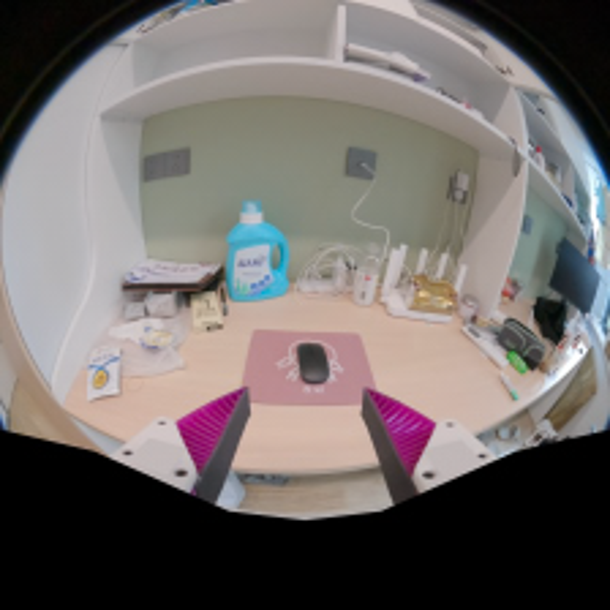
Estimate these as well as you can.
Find the distance between point 442,382 and the camera. A rough figure will do. Estimated at 453 millimetres.
What's the depth of point 507,309 in this frame? A rough figure will do. 795 millimetres or so.
Point 202,339: how much farther than point 140,423? A rough figure will do. 218 millimetres farther.
Is point 300,213 nearer to the camera than point 328,412, or the other way round? Point 328,412 is in front.
Camera-to-point 200,221 range? A rough figure will do. It's 663 millimetres away.
Measure how far point 200,221 and point 442,382 are from each other. A rough figure will do. approx 800 millimetres
